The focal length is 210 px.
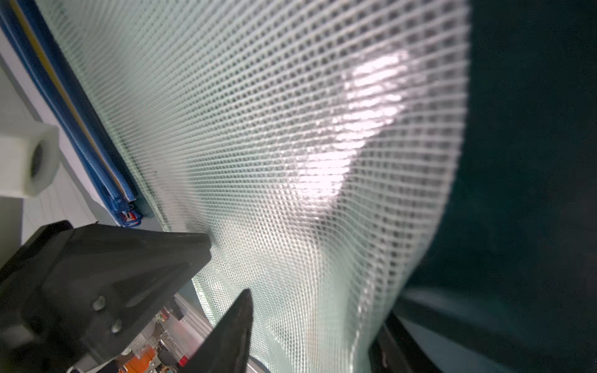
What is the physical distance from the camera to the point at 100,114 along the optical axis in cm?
18.1

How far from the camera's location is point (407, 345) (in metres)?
0.065

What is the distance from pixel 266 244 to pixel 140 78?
0.343ft

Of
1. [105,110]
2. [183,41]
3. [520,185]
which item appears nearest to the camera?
[520,185]

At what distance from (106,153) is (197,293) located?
0.168 meters

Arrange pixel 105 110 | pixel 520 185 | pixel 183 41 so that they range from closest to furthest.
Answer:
pixel 520 185
pixel 183 41
pixel 105 110

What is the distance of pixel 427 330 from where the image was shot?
0.290ft

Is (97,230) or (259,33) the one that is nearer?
(259,33)

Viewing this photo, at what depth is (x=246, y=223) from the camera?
0.392 ft

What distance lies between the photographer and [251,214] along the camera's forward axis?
11.2 centimetres

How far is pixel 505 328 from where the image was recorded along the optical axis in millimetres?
70

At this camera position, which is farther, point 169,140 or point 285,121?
point 169,140

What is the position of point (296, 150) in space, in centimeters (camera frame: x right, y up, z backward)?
(-0.1, 1.1, -7.4)

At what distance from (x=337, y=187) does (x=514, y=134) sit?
0.150ft

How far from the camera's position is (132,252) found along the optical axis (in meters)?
0.124

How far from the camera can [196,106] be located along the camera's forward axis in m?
0.094

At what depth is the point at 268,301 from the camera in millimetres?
144

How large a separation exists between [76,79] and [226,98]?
0.190 m

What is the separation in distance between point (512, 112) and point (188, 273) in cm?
17.7

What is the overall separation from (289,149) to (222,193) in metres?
0.061

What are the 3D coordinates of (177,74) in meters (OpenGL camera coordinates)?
(-0.052, 0.045, -0.090)

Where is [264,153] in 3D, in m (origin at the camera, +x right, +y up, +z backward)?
(-0.013, 0.012, -0.083)

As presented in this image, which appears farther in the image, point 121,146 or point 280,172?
point 121,146
